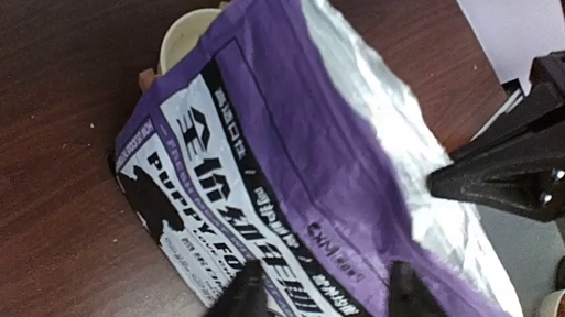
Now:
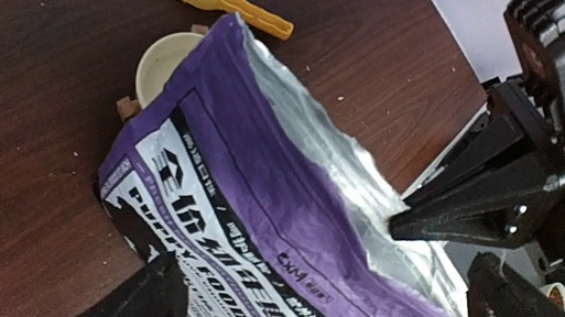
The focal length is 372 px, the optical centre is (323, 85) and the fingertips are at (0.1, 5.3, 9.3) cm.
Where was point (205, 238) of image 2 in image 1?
[228, 206]
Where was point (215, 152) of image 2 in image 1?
[250, 108]
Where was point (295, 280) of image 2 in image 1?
[324, 255]
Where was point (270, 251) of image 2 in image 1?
[300, 221]
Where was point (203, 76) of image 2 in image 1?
[246, 24]
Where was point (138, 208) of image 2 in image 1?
[156, 176]
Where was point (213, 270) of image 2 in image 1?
[231, 246]
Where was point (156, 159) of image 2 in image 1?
[182, 119]
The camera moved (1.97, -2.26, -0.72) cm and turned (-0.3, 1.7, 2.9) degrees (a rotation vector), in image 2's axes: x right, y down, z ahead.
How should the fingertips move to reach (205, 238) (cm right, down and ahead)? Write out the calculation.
Match in image 1: (228, 206)
Lens distortion: too large to triangulate
Depth by eye: about 18.9 cm
Right of the camera: about -6.6 cm
Down from the camera: about 8.5 cm
Offset = (right, down, depth) - fingertips = (-6.6, 8.5, 18.9) - (0.1, 5.3, 9.3) = (-6.7, 3.2, 9.6) cm
Between the fingers? no
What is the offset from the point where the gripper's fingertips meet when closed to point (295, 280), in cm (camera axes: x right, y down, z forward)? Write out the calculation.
Match in image 1: (324, 255)
Lens distortion: too large to triangulate
Depth by eye: about 16.0 cm
Right of the camera: about -1.4 cm
Down from the camera: about 9.3 cm
Offset = (right, down, depth) - fingertips = (-1.4, 9.3, 16.0) - (0.1, 5.3, 9.3) = (-1.5, 4.0, 6.7) cm
Between the fingers? no
